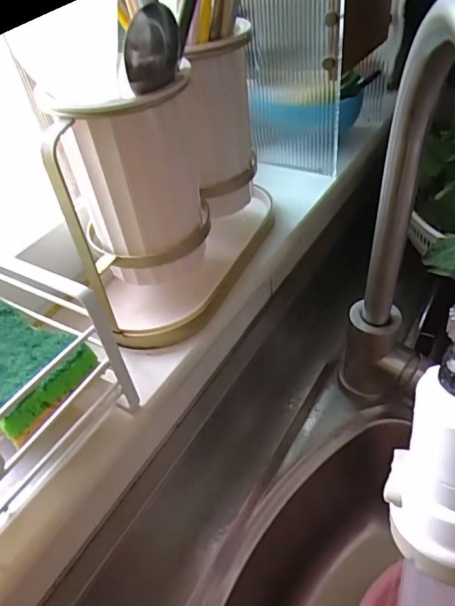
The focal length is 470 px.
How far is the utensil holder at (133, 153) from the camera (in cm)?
32.5
